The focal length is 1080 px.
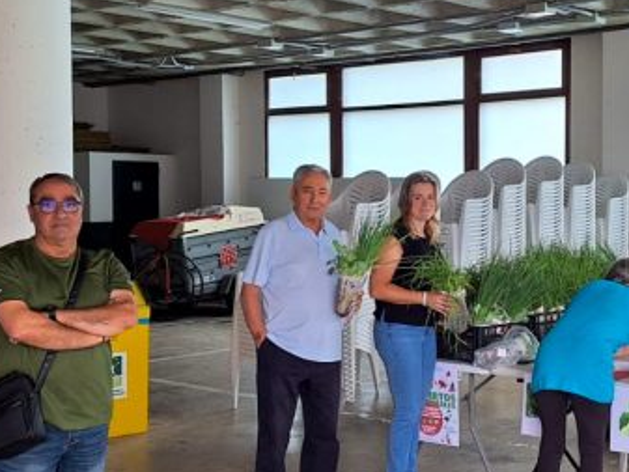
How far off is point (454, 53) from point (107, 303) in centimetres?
1014

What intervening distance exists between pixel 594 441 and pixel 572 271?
1124 millimetres

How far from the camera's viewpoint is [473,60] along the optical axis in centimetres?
1273

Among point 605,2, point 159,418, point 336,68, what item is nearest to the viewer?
point 159,418

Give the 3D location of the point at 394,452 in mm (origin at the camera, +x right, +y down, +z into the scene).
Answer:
(359, 955, 4799)

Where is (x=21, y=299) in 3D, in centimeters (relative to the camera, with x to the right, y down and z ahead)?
(-79, 17, 314)

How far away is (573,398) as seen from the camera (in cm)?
415

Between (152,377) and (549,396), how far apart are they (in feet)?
17.3

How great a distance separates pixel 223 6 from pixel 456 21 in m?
2.35

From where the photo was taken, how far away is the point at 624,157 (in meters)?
10.8

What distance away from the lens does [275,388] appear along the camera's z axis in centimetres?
439

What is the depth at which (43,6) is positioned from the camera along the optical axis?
594 cm

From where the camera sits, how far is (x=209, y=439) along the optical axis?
666 centimetres

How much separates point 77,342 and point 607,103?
8778 millimetres

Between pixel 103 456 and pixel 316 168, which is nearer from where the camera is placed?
pixel 103 456

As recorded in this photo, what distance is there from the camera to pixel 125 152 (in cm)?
1608

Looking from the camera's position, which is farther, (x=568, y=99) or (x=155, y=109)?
(x=155, y=109)

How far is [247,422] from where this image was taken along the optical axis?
7133mm

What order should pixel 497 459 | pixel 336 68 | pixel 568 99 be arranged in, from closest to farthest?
pixel 497 459
pixel 568 99
pixel 336 68

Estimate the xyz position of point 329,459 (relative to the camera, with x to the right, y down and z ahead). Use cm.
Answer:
(7, 94, 462)

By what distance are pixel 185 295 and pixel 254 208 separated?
81.0 inches

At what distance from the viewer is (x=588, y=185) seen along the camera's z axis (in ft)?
31.7

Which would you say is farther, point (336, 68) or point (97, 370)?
point (336, 68)
